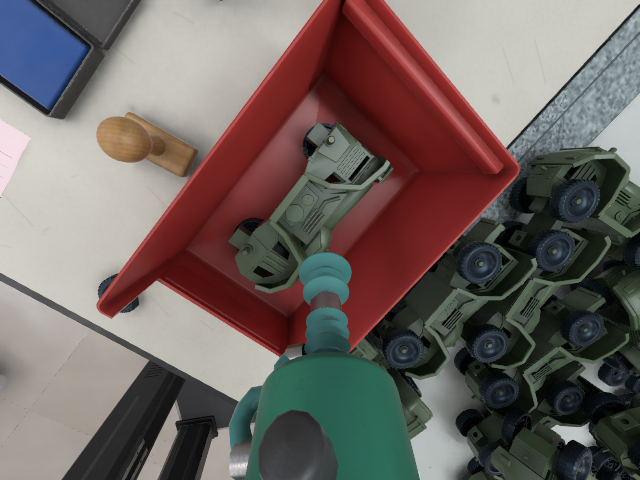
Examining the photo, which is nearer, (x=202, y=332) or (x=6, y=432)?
(x=202, y=332)

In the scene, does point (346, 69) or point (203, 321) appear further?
point (203, 321)

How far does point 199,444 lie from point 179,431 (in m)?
0.110

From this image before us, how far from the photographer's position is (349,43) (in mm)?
178

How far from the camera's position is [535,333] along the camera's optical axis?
0.322 metres

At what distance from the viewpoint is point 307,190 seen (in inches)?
8.80

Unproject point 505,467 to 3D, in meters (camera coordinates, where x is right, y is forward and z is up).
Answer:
(0.190, 0.267, -0.234)

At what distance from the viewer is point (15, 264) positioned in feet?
0.857

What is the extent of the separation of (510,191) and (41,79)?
46.2cm

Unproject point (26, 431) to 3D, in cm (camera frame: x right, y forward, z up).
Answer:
(-135.5, 120.2, -88.4)

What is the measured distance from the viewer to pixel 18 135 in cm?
23.3

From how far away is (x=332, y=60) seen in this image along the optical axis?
21.5 cm

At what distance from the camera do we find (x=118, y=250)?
0.269 meters

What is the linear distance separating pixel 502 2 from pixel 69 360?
1.722 meters

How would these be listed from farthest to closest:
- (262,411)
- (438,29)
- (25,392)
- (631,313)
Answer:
(25,392), (631,313), (438,29), (262,411)

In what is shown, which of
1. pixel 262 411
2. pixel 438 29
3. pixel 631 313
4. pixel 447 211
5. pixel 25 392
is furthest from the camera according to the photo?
pixel 25 392

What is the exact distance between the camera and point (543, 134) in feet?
0.949

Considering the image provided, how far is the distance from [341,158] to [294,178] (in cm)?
6.4

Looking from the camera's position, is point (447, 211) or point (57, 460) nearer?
point (447, 211)

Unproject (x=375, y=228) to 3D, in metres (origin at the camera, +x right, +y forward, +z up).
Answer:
(0.058, 0.274, 0.012)

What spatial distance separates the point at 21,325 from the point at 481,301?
1638 mm

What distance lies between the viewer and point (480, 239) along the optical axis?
0.880ft

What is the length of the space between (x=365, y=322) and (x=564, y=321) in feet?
0.878
